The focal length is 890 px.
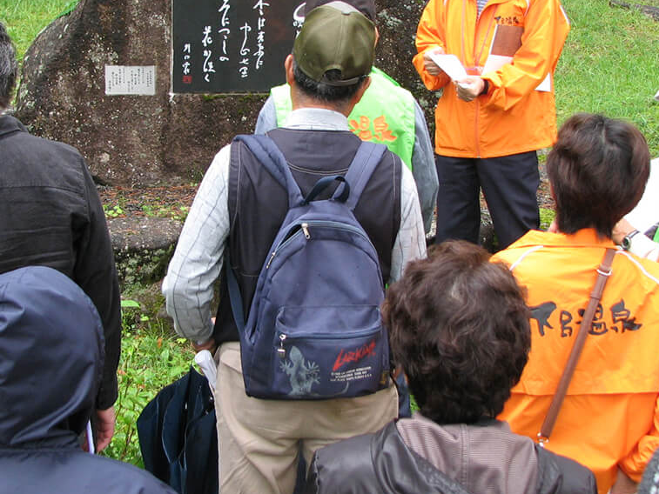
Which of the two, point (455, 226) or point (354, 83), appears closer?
point (354, 83)

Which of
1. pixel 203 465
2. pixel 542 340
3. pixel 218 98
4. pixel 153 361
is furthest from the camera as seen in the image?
pixel 218 98

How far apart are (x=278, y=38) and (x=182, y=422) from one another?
2907 mm

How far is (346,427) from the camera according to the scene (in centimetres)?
228

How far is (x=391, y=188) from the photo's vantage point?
2.25 metres

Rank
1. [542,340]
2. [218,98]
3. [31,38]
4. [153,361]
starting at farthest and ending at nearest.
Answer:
1. [31,38]
2. [218,98]
3. [153,361]
4. [542,340]

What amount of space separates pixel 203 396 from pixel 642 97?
20.1 feet

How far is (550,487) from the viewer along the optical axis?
1.56 metres

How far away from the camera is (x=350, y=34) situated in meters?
2.23

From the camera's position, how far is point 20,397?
154cm

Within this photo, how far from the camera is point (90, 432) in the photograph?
95.0 inches

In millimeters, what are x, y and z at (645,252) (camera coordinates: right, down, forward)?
(880, 14, 2496)

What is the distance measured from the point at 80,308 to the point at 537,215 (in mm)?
2871

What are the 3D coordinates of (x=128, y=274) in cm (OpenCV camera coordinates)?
(-108, 15, 476)

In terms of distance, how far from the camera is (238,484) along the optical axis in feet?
7.71

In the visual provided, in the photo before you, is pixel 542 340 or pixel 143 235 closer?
pixel 542 340

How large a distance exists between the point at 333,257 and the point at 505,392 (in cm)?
54

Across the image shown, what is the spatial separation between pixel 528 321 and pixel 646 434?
588 millimetres

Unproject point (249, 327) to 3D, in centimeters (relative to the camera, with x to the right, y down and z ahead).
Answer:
(-19, 19, 215)

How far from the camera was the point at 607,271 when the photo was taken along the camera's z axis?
2099 mm

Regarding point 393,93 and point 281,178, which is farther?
point 393,93

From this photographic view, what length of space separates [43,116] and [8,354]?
3955 millimetres

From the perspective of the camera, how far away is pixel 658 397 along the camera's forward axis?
2.13 meters
